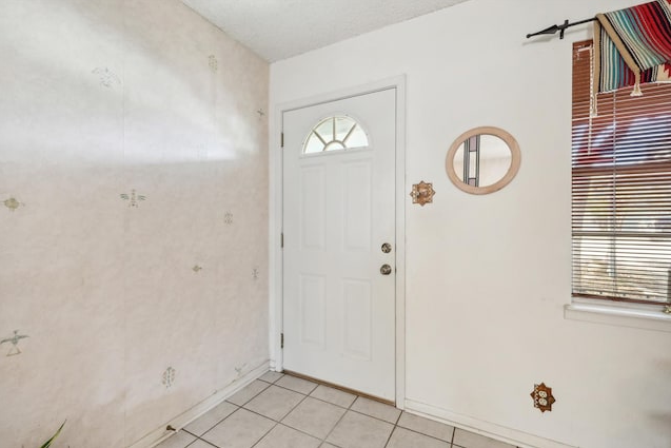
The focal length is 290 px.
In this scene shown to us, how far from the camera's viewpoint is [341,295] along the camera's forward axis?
6.93 ft

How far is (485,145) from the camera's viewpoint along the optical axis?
5.46ft

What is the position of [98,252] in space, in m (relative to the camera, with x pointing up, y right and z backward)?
(-0.13, -1.11, -1.37)

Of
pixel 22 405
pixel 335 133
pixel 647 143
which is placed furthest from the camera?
pixel 335 133

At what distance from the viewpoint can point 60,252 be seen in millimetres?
1251

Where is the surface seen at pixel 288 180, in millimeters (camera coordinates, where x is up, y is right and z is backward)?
(339, -373, -2308)

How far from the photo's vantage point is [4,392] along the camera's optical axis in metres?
1.10

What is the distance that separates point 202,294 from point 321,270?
81cm

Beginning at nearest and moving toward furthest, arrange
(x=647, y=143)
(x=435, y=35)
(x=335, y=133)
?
(x=647, y=143) < (x=435, y=35) < (x=335, y=133)

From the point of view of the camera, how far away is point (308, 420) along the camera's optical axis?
1782 mm

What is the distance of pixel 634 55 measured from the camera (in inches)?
52.3

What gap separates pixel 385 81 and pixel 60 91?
1.67 meters

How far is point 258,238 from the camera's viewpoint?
7.53ft

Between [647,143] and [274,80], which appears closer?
[647,143]

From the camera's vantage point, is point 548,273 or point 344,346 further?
point 344,346

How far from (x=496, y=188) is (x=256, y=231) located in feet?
5.44

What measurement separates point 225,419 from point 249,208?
4.51 feet

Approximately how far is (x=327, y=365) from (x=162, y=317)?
116cm

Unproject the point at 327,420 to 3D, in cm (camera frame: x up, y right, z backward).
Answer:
(-119, -5, -178)

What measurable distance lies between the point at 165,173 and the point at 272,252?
1.00 metres

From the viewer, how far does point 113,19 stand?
1.41m

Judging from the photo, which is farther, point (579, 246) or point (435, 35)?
point (435, 35)

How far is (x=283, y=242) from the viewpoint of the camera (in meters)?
2.34
